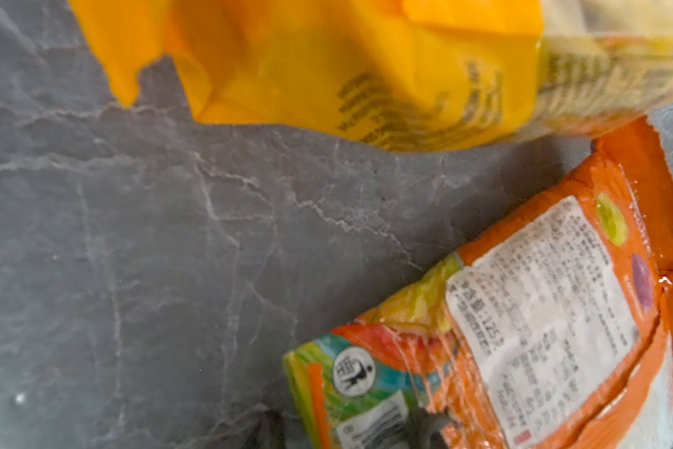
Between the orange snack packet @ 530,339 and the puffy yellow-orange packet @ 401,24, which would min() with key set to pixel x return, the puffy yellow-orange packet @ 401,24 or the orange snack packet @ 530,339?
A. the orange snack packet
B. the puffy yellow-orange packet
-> B
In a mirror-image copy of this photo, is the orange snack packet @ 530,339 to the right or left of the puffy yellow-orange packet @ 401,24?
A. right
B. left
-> B
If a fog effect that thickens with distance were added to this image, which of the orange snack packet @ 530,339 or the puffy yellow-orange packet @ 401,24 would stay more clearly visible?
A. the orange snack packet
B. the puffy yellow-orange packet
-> B
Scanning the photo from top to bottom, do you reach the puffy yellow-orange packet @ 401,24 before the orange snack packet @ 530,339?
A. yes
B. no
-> A
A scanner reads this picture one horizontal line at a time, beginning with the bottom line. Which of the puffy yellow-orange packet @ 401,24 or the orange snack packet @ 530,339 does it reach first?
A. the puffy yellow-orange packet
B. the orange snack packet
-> B
